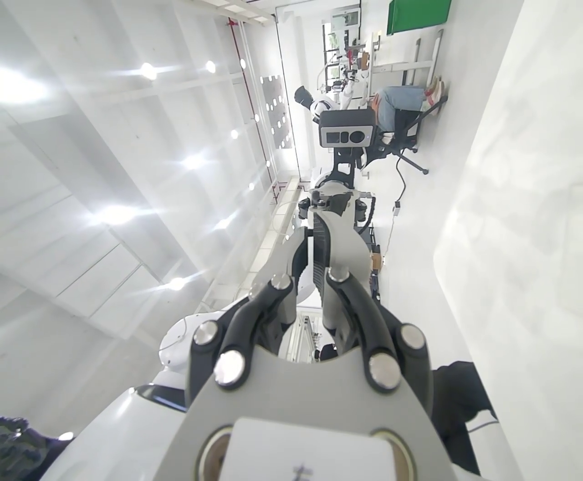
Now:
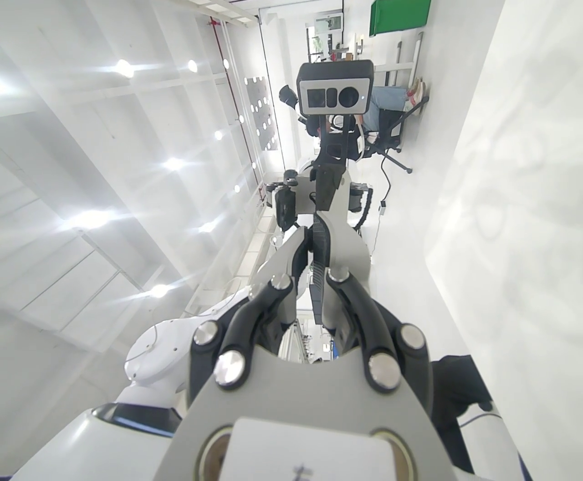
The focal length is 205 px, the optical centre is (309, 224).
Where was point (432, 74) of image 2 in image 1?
[451, 73]
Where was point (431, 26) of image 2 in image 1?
[452, 23]
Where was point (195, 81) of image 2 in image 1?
[213, 81]
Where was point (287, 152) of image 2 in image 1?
[300, 150]
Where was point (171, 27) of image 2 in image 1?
[191, 29]
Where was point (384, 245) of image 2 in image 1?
[396, 246]
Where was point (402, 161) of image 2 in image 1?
[418, 161]
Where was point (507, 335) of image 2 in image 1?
[505, 345]
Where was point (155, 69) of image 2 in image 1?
[177, 71]
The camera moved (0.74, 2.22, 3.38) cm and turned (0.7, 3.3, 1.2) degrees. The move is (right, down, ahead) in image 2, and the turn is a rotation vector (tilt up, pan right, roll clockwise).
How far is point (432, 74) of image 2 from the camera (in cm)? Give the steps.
Match in image 1: (451, 73)
Lens distortion: small
Corrected for the turn = (451, 73) rotated by (-0.7, -3.3, -1.2) degrees = (430, 80)
Parallax in y = 80 - 74 = 6 px, too small to triangulate
Depth by eye: about 177.9 cm
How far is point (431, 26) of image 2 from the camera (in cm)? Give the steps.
Match in image 1: (452, 23)
Lens distortion: small
Corrected for the turn = (452, 23) rotated by (-0.7, -3.3, -1.2) degrees = (430, 32)
Parallax in y = 32 - 26 = 6 px, too small to triangulate
Depth by eye: about 177.6 cm
